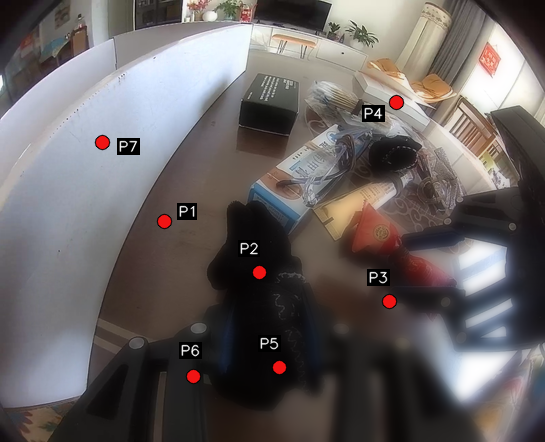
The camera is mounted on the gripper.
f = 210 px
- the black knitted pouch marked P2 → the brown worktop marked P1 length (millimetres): 88
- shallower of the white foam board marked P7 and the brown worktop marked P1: white foam board
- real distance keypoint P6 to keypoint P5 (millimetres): 51
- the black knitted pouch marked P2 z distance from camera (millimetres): 113
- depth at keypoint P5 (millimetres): 91
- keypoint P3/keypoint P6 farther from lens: keypoint P3
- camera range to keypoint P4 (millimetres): 372
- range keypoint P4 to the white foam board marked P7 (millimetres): 580
